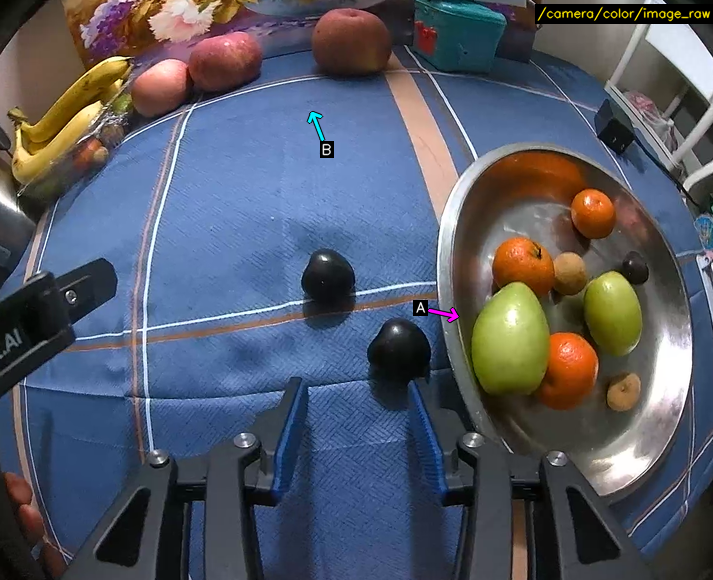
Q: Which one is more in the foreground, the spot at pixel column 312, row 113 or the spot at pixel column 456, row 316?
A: When the spot at pixel column 312, row 113 and the spot at pixel column 456, row 316 are compared by distance to the camera, the closer is the spot at pixel column 456, row 316.
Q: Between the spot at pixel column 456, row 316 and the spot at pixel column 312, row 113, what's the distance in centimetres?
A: The straight-line distance between the spot at pixel column 456, row 316 and the spot at pixel column 312, row 113 is 19.6cm.
